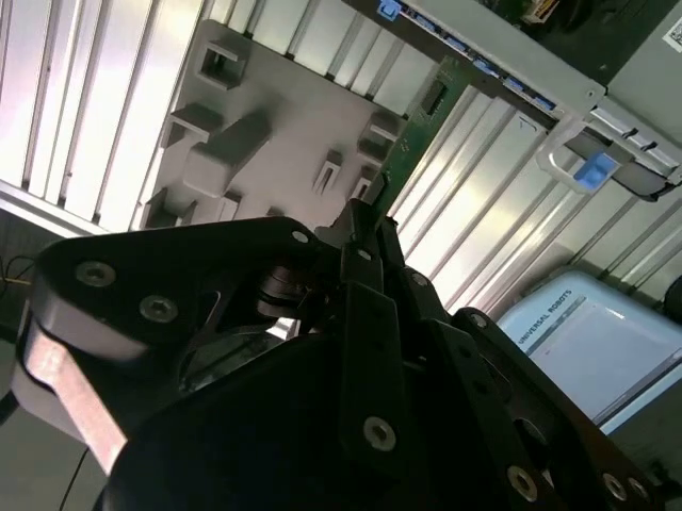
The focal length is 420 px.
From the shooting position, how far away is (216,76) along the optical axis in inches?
13.85

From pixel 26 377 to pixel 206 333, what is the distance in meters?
0.03

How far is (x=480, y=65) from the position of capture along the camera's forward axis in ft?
0.80

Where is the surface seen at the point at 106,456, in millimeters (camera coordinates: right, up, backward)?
(-36, -32, -65)

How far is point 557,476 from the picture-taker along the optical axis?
0.09m

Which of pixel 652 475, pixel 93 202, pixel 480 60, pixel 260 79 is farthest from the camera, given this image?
pixel 652 475

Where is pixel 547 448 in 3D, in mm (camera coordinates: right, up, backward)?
(47, -44, -94)

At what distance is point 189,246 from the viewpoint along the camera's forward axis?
0.295 ft

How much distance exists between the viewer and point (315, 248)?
114 millimetres

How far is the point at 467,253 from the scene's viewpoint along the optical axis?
0.46 meters

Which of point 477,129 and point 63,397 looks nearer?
point 63,397

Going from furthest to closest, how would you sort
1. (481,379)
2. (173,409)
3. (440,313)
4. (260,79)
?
(260,79) → (440,313) → (481,379) → (173,409)

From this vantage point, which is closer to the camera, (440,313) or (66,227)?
(440,313)

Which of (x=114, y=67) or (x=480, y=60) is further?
(x=114, y=67)

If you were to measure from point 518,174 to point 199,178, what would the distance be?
0.30 meters

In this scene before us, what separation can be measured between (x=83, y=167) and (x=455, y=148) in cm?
38.1

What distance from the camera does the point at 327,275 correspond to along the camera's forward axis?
116mm

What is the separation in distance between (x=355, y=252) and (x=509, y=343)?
4.9 cm

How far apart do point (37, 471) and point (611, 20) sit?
2.01m

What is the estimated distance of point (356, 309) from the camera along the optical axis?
91mm

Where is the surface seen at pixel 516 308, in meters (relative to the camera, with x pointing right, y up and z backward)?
(0.188, -0.058, -0.447)

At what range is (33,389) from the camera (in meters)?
0.08

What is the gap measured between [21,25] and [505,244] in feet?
1.66
